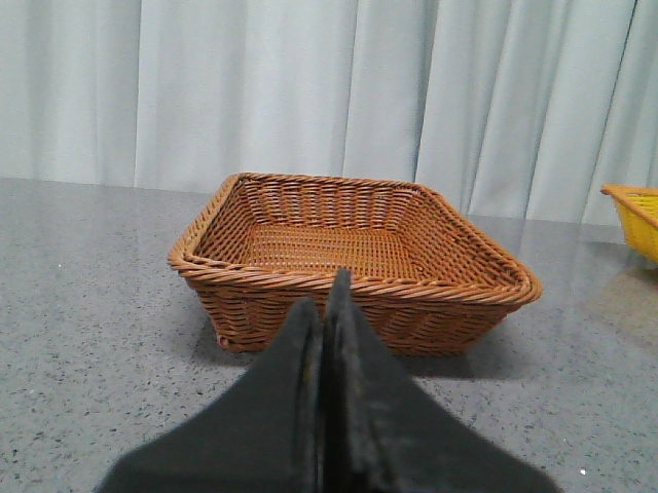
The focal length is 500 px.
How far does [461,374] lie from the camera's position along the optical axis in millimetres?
337

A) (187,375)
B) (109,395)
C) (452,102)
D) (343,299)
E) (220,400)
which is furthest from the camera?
(452,102)

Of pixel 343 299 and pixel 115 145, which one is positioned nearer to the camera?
pixel 343 299

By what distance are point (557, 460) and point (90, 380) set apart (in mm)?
260

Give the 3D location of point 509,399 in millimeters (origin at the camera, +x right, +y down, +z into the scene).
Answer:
(111, 109, 314)

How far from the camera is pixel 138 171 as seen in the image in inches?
30.42

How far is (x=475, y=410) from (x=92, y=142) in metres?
0.678

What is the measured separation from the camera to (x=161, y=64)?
729 millimetres

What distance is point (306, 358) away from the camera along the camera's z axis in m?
0.095

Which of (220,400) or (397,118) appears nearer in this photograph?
(220,400)

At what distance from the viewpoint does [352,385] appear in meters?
0.081

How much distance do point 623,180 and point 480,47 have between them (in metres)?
0.323

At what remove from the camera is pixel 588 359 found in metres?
0.374

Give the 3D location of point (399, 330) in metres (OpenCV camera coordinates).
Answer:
(0.045, 0.069, 0.328)

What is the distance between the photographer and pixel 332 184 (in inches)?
24.19

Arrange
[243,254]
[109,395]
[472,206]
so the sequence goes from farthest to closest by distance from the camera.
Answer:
[472,206] > [243,254] > [109,395]

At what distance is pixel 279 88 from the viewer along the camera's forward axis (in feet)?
2.445

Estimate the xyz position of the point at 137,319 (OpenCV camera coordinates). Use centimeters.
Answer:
(-14.0, 7.0, 36.9)

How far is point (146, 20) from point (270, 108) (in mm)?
207

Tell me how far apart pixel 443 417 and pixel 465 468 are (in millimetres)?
13

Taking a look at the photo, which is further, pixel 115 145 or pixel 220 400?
pixel 115 145

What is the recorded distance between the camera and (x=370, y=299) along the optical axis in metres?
0.302

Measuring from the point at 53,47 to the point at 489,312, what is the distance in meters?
0.702
